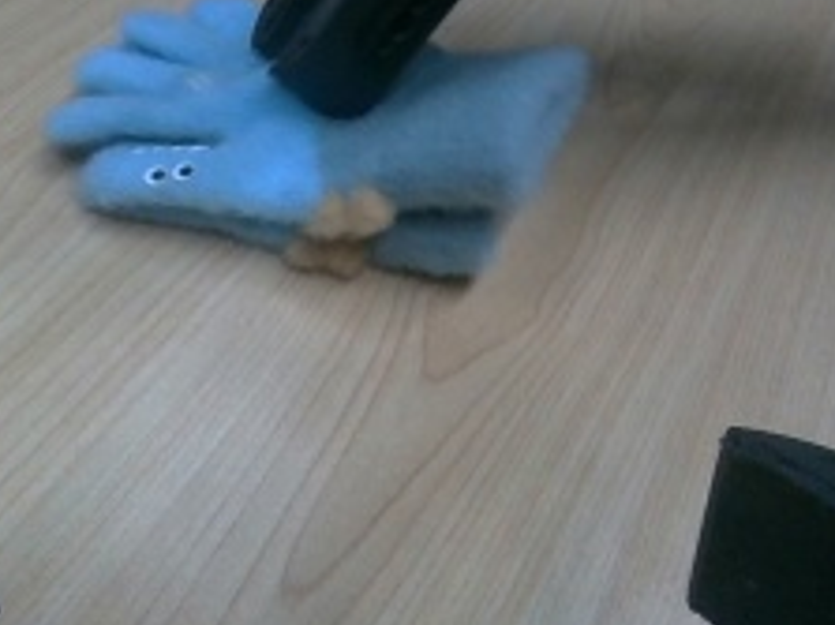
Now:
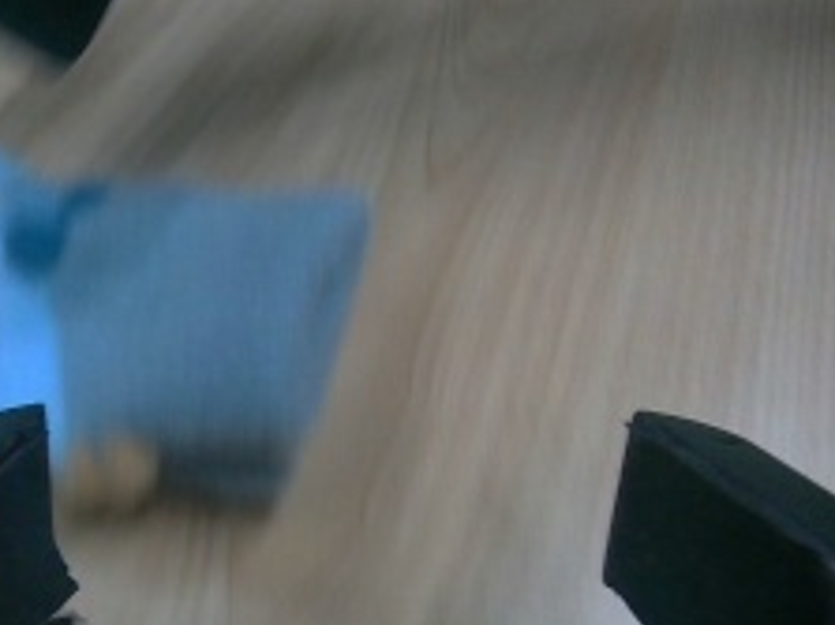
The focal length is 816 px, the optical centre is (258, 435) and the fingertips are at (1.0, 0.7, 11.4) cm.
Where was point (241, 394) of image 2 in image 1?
[482, 155]
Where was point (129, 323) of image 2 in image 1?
[388, 111]
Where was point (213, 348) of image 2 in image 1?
[461, 124]
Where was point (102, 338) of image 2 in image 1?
[363, 121]
